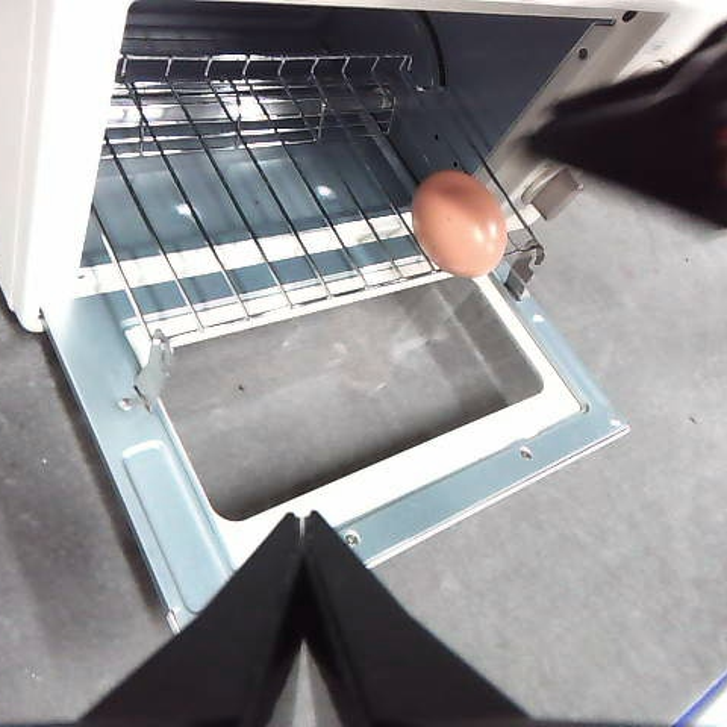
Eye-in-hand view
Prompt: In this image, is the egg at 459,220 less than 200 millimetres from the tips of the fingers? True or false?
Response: false

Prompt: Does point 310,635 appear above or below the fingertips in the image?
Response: below

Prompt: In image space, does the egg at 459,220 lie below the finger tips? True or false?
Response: false

